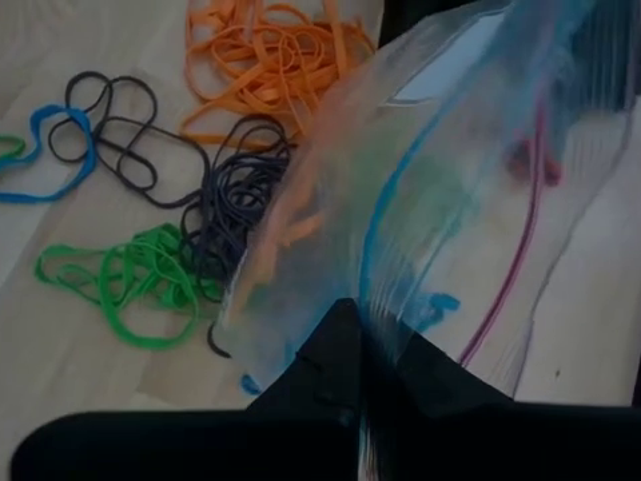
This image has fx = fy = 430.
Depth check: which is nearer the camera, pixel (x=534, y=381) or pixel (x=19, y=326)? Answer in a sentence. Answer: From the camera's viewpoint, the closer of pixel (x=534, y=381) and pixel (x=19, y=326) is pixel (x=19, y=326).
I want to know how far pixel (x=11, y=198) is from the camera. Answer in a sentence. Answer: The camera is separated from pixel (x=11, y=198) by 22.9 cm.
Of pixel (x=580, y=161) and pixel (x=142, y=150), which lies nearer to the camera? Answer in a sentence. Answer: Pixel (x=580, y=161) and pixel (x=142, y=150) differ in depth, and the closer of them is pixel (x=142, y=150).
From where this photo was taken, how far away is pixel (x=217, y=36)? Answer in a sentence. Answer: The camera's distance to pixel (x=217, y=36) comes out to 27.7 cm.
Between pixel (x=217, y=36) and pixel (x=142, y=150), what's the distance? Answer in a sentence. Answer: distance from pixel (x=217, y=36) to pixel (x=142, y=150) is roughly 8.9 cm
